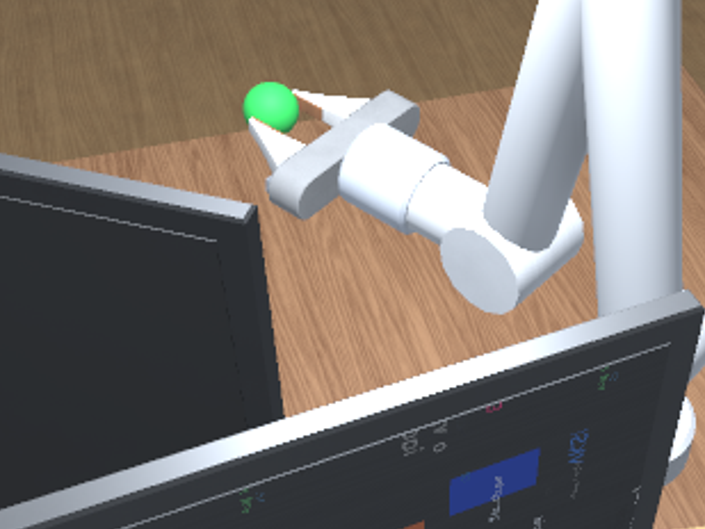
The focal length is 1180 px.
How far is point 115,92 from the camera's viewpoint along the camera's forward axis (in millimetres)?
2370

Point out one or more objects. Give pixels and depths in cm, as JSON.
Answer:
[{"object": "ball", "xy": [272, 106], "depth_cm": 85.7}]

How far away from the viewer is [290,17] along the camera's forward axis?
255.6 cm

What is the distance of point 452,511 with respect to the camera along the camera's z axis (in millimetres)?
293

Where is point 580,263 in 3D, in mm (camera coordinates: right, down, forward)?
(181, -1, 919)

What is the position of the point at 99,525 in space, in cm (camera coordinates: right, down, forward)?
(-5.0, 5.3, 24.8)

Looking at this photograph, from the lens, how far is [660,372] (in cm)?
28.8

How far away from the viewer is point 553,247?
2.513 feet

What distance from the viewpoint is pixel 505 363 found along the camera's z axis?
267 millimetres

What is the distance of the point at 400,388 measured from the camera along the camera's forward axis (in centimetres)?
26.3

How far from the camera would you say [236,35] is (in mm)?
2509

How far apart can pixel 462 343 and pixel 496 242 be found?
0.14m
